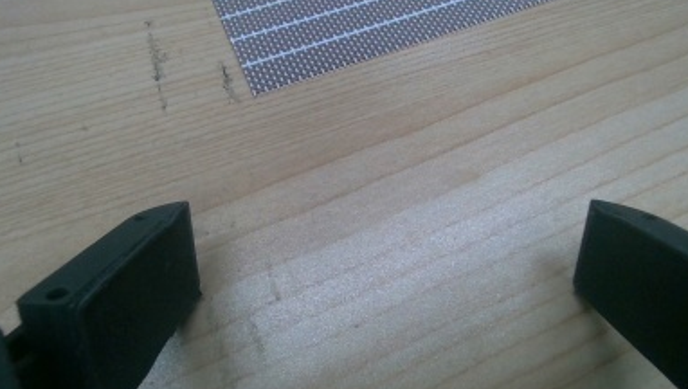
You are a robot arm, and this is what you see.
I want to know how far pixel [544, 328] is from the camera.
94 millimeters.
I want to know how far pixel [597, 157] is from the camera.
114 millimeters.
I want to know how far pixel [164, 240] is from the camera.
75 millimeters.
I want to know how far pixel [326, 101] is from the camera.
124 millimeters.
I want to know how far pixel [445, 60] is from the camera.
131 millimeters.
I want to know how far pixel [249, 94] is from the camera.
126 millimeters.
